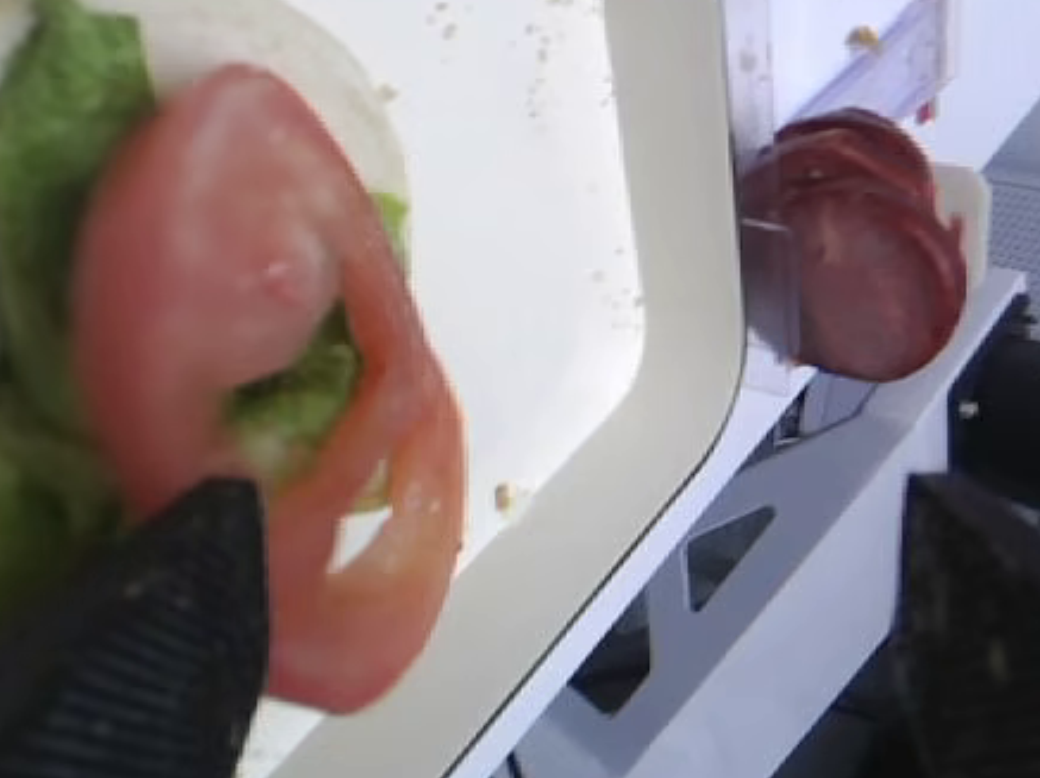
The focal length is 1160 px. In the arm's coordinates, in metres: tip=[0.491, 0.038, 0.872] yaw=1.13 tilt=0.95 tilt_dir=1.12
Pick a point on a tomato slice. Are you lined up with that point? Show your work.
Tomato slice: at (243, 322)
Going straight down, the gripper lands at: (266, 430)
Offset right in the image ≈ -0.001 m
Offset up in the image ≈ 0.016 m
Image right, in the arm's axes = (cos(yaw), sin(yaw)) = (cos(1.13), sin(1.13)) = (0.427, 0.904)
Image up, in the arm's axes = (-sin(yaw), cos(yaw)) = (-0.904, 0.427)
Move = offset right · image right + offset up · image up = -0.001 · (0.427, 0.904) + 0.016 · (-0.904, 0.427) = (-0.015, 0.006) m
Target = tip + move = (0.491, 0.038) + (-0.015, 0.006) = (0.476, 0.044) m
Length of the move = √((-0.015)² + 0.006²) = 0.016 m
Lined up (within 0.02 m)? 0.016 < 0.02, so yes
